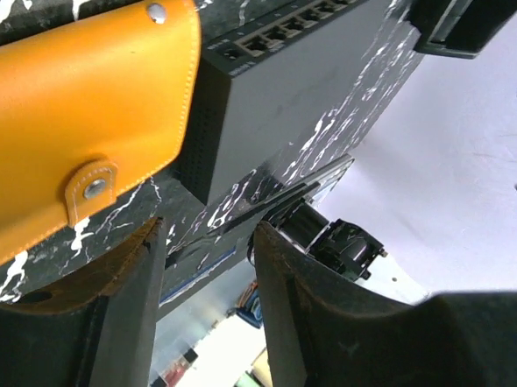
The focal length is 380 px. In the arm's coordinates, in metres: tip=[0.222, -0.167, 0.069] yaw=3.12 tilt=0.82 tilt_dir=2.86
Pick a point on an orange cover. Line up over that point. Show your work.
Orange cover: at (52, 115)
Spot straight below the gripper: (141, 163)
Offset right in the picture ≈ -0.022 m
Offset up in the picture ≈ 0.053 m
Picture right, in the arm's axes = (cos(yaw), sin(yaw)) = (cos(3.12), sin(3.12)) = (-1.000, 0.022)
Picture up, in the arm's axes = (-sin(yaw), cos(yaw)) = (-0.022, -1.000)
Move = offset right * picture right + offset up * picture up = -0.022 * (-1.000, 0.022) + 0.053 * (-0.022, -1.000) = (0.021, -0.053) m
Goal = tip + move = (0.222, -0.167) + (0.021, -0.053) = (0.243, -0.220) m
Distance to move = sqrt(0.021^2 + (-0.053)^2) = 0.057 m
Already lined up (within 0.02 m)? 0.057 >= 0.02, so no
